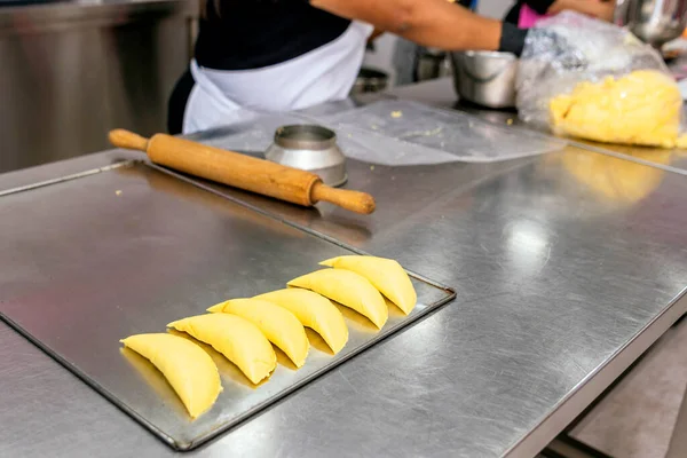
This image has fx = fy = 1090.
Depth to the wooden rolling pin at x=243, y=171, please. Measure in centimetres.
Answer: I'd say 156.9 centimetres.
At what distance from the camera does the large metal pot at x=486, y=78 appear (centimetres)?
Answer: I'd say 208.1 centimetres.
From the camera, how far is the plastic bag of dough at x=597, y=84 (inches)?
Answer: 75.2 inches.
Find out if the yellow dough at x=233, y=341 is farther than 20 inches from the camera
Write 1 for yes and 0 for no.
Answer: 1
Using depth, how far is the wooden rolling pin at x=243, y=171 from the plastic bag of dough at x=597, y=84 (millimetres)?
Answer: About 704 millimetres.
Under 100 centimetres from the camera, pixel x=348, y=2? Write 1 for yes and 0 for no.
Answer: 0
